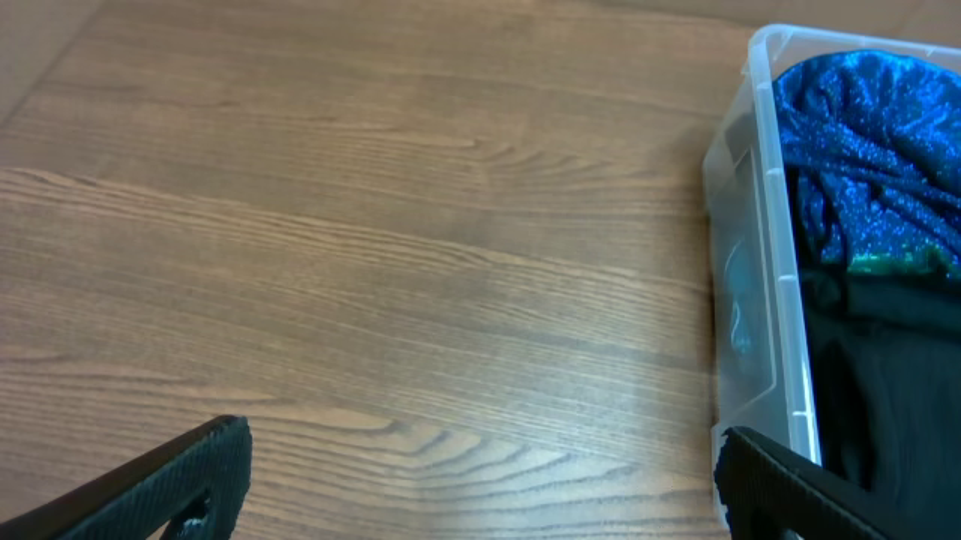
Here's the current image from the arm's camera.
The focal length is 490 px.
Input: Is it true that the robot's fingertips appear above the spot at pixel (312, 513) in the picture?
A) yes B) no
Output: A
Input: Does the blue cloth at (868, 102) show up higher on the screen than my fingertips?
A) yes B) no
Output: A
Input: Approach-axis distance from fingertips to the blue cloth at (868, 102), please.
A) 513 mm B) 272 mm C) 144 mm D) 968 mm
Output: B
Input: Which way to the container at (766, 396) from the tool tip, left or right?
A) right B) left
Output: A
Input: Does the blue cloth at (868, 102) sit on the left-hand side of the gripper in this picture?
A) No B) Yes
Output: A
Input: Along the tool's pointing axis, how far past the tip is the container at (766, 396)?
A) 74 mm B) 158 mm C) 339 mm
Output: B
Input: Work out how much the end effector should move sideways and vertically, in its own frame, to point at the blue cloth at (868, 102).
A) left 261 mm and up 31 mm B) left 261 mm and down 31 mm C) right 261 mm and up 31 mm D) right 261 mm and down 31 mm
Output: C
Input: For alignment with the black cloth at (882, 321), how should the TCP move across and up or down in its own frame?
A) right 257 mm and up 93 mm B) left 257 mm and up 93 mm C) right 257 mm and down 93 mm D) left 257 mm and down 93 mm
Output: C
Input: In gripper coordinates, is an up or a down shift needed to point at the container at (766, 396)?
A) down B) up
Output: A
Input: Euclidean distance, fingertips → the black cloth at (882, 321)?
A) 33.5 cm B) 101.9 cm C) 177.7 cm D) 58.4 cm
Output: A
